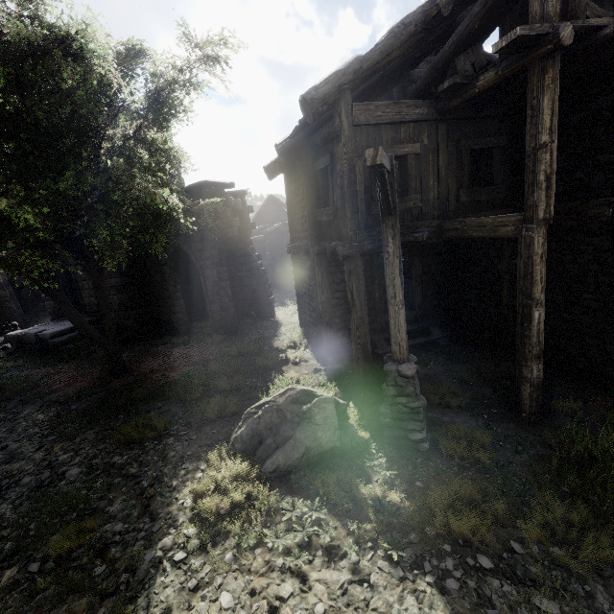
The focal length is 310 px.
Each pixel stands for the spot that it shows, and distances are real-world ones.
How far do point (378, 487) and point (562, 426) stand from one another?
12.8ft

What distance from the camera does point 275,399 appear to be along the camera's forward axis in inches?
232

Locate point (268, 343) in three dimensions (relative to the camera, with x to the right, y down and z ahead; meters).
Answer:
(-1.58, 1.50, 12.47)

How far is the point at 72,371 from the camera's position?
11.2 metres

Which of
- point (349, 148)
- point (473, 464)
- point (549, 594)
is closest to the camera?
point (549, 594)

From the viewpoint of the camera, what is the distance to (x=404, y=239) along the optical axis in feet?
24.6

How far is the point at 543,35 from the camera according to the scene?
15.3 ft

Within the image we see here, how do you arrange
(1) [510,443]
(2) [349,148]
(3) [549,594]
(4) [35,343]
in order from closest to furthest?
(3) [549,594] < (1) [510,443] < (2) [349,148] < (4) [35,343]

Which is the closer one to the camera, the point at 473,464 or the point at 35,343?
the point at 473,464

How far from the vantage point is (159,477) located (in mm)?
5500

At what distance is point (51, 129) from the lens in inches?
301

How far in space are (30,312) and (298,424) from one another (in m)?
34.1

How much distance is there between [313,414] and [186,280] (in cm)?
1537

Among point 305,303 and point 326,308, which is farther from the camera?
point 305,303

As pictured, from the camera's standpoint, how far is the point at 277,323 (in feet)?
52.1

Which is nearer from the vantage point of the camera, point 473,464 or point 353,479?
point 353,479

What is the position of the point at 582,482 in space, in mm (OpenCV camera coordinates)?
(4155, 2638, 4625)

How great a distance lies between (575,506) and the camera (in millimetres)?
4121

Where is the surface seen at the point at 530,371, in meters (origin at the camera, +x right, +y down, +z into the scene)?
(4.34, 1.26, 5.98)

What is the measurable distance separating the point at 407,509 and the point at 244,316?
45.0 ft

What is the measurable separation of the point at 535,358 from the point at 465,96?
213 inches

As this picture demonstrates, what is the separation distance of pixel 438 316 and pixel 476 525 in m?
7.57

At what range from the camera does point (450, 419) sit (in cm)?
643
